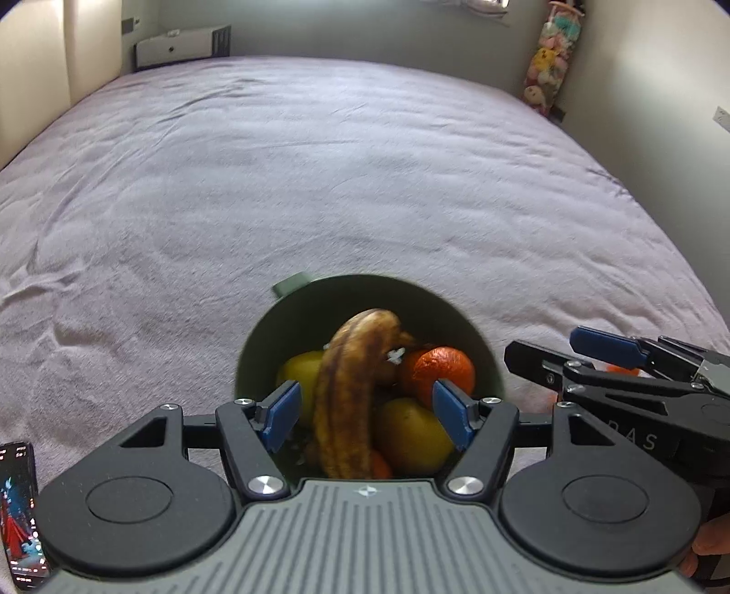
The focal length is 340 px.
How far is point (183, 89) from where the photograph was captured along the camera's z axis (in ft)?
2.719

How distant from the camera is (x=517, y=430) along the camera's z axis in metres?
0.089

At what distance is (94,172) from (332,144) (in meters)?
0.504

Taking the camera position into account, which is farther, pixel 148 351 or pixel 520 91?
pixel 520 91

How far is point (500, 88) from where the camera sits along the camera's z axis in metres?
2.006

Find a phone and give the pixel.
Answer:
[20,511]

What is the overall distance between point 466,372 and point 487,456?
190 mm

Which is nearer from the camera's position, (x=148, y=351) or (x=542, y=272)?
(x=148, y=351)

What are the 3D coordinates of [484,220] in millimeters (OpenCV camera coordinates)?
(191, -138, 519)

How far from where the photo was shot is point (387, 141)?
2.172ft

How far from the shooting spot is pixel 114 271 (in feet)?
1.127

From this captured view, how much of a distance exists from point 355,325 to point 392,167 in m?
0.442

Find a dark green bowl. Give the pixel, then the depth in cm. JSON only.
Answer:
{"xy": [319, 301], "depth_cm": 28.5}

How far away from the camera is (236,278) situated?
1.210ft

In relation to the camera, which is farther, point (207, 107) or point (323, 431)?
point (207, 107)

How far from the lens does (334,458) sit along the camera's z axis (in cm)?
20.1

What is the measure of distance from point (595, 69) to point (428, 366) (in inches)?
100.13

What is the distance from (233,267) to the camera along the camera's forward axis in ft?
1.246

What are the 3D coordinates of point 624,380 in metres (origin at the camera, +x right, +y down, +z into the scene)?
(0.108, 0.031, 0.111)

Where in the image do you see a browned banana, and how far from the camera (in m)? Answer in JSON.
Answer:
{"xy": [351, 389], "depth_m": 0.212}
